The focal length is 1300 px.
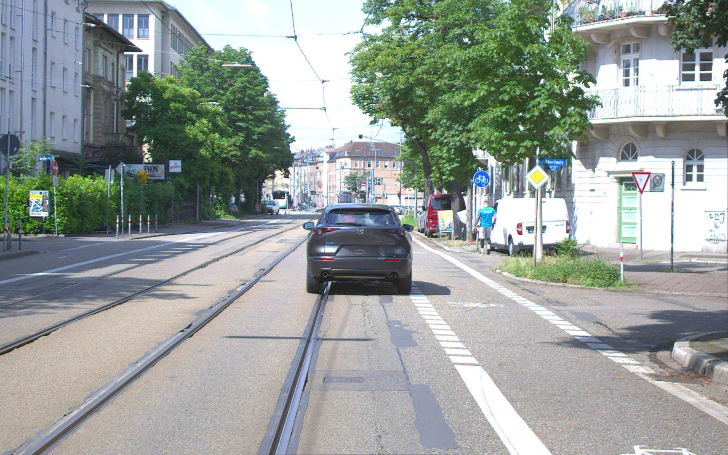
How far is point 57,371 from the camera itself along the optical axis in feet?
38.0

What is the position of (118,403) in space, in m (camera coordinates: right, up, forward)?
(-1.90, -1.40, 10.13)

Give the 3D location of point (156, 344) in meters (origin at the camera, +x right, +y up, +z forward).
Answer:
(-2.20, -1.29, 13.86)

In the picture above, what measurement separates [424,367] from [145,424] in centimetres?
396

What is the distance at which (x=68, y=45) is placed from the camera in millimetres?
75495

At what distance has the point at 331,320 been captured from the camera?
17.0 meters

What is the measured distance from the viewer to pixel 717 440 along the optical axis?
29.7 ft

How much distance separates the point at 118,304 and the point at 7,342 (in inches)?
218

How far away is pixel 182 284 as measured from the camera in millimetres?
23874

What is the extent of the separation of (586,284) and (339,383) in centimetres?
1601

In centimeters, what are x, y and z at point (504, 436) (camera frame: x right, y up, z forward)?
(96, -143, 875)

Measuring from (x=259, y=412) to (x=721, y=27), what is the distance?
16.8 m

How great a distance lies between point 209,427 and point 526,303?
12618 mm

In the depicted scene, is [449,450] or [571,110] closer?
[449,450]

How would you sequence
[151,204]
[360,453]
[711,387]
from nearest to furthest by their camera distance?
[360,453], [711,387], [151,204]

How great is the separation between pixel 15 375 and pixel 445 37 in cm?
3950

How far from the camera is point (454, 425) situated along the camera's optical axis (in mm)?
9012

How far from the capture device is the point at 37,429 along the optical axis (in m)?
8.72

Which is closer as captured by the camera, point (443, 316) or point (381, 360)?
point (381, 360)

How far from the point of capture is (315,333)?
1543 cm

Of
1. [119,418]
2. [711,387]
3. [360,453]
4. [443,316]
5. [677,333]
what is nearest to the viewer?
[360,453]

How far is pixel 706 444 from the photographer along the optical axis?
869cm

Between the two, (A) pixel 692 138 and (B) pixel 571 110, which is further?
(A) pixel 692 138
